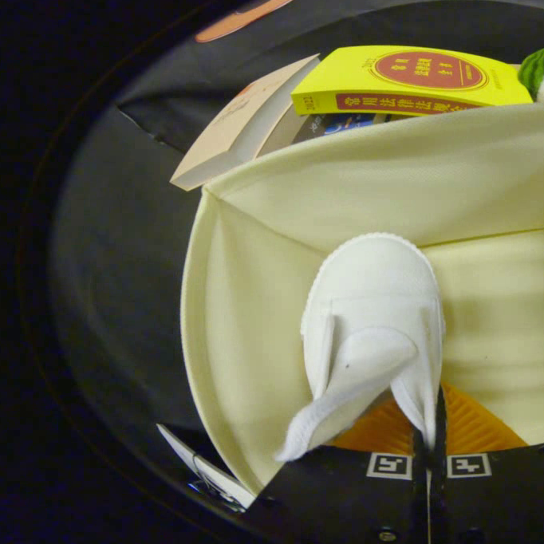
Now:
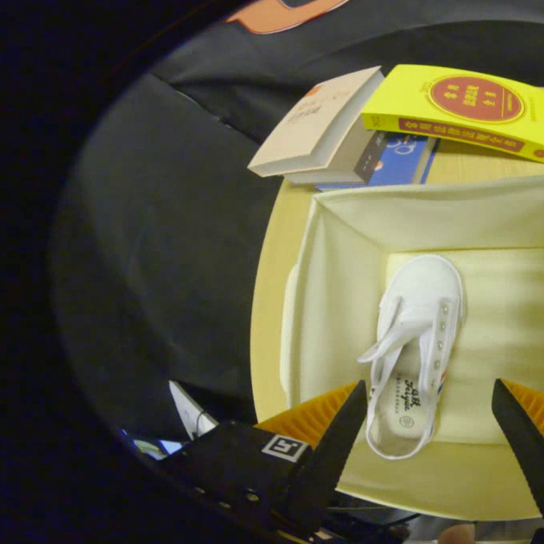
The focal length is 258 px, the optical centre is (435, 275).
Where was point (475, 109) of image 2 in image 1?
[428, 78]
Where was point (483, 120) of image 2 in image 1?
[440, 88]
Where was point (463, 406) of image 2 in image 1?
hidden
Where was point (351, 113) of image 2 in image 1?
[282, 101]
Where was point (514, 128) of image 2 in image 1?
[477, 94]
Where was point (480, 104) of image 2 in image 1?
[435, 74]
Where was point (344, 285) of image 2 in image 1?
[276, 316]
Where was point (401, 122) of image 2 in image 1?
[340, 99]
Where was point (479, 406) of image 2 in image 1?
hidden
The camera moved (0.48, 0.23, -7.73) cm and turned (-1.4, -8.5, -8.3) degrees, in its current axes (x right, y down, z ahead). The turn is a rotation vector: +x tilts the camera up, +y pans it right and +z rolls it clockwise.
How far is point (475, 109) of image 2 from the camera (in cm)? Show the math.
In image 1: (428, 78)
Lens distortion: too large to triangulate
Depth by eye ≈ 26.1 cm
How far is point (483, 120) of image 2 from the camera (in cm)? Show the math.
In image 1: (440, 88)
Lens distortion: too large to triangulate
Depth by eye ≈ 25.9 cm
